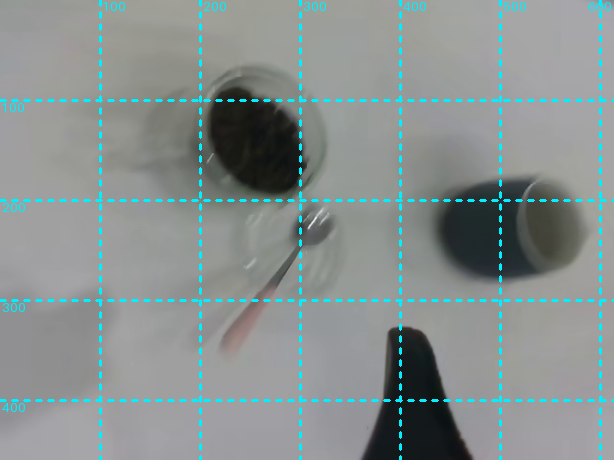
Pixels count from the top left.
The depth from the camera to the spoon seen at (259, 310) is 17.4 inches.
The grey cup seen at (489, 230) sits 19.0 inches from the camera.
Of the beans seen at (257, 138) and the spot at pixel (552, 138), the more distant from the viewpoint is the spot at pixel (552, 138).
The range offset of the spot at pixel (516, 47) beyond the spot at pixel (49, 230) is 9.7 inches.
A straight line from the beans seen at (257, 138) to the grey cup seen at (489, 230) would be 8.6 inches long.
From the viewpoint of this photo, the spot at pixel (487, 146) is 22.9 inches away.
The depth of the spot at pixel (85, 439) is 14.9 inches.
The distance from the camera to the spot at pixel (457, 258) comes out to 21.2 inches.
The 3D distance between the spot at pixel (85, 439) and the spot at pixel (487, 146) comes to 17.1 inches.
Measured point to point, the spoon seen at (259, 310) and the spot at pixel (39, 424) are 6.3 inches apart.
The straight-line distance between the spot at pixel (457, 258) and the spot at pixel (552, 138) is 7.8 inches.
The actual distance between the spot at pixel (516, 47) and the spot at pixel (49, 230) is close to 19.4 inches.
